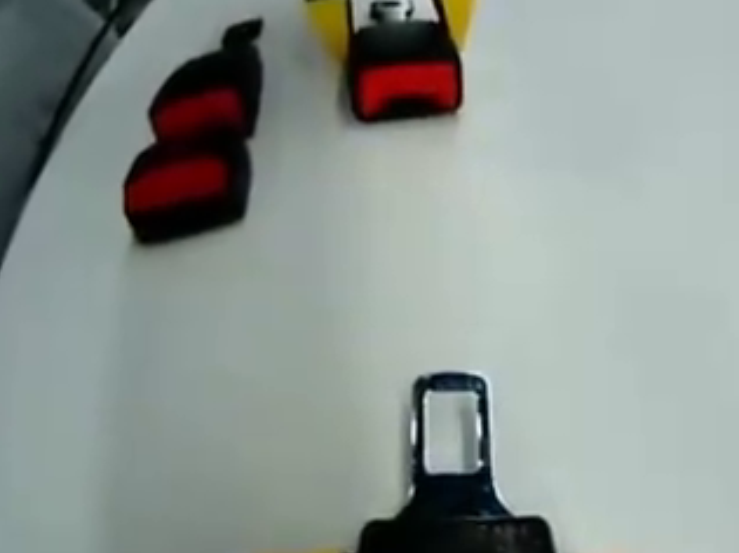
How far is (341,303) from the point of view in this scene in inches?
6.69

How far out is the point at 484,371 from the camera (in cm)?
14.8

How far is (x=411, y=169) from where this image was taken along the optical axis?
0.206m

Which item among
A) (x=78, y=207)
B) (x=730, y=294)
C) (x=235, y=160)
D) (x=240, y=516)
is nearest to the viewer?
(x=240, y=516)

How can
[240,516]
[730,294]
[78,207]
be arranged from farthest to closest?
[78,207], [730,294], [240,516]

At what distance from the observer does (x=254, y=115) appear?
232mm

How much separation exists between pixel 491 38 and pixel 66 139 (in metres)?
0.278

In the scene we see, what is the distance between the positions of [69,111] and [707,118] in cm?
41.4

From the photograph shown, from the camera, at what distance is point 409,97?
214 millimetres

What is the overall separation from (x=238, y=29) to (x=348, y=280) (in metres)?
0.242

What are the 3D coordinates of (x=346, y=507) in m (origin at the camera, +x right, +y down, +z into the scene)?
(-0.008, 0.064, 0.129)

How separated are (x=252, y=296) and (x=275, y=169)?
68 mm

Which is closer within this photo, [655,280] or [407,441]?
[407,441]

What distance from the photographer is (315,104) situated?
0.806 feet

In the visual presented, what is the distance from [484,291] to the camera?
0.544 feet

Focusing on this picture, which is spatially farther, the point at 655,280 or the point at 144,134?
the point at 144,134

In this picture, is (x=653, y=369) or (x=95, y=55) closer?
(x=653, y=369)

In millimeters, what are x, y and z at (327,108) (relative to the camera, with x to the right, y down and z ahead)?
(-23, -85, 241)

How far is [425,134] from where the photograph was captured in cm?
22.0

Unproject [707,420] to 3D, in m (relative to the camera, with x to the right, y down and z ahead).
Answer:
(0.107, 0.043, 0.126)

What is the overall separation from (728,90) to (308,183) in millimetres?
258

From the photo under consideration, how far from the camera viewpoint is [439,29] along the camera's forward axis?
0.745ft

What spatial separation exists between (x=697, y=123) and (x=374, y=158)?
17.2 cm
